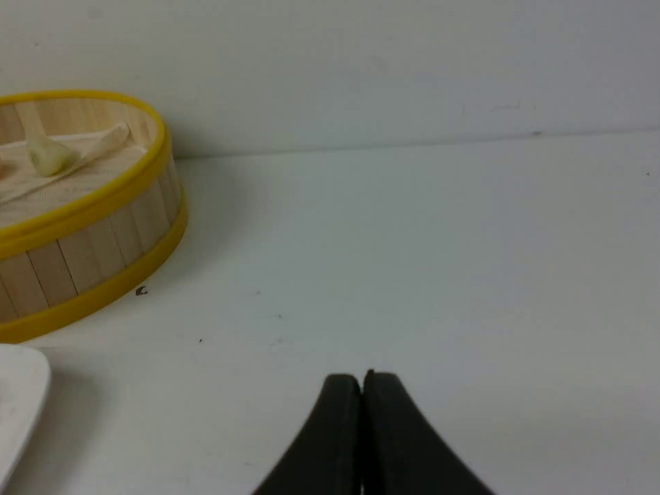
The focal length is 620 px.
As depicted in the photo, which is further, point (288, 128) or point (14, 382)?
point (288, 128)

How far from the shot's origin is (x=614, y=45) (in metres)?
0.515

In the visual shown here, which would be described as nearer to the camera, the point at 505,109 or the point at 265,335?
the point at 265,335

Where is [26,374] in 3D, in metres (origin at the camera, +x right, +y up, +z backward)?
(-0.161, -0.068, -0.335)

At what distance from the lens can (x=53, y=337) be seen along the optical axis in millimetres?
392

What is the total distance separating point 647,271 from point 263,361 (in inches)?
9.74

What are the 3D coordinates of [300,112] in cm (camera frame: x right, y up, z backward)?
(-2.6, 12.1, -56.0)

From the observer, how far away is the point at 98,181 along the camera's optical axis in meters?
0.490

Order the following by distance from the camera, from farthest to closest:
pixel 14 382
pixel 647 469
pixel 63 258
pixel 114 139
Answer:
1. pixel 114 139
2. pixel 63 258
3. pixel 14 382
4. pixel 647 469

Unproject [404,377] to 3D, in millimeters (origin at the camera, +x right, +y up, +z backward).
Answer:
(41, -71, -337)

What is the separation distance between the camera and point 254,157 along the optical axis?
0.582 m

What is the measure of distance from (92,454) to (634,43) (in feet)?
1.640

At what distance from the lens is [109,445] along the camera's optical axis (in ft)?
1.044

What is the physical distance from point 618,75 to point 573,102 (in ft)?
0.131

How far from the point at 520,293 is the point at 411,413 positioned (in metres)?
0.309

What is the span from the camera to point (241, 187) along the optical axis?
0.538 m

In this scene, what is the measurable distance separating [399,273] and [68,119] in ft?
1.072

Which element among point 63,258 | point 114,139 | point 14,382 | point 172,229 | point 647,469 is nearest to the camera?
point 647,469

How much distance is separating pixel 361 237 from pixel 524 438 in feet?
0.654

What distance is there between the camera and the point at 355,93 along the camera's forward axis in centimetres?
54.8

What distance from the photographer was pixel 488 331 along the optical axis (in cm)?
36.1

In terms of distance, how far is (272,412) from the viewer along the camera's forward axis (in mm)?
325
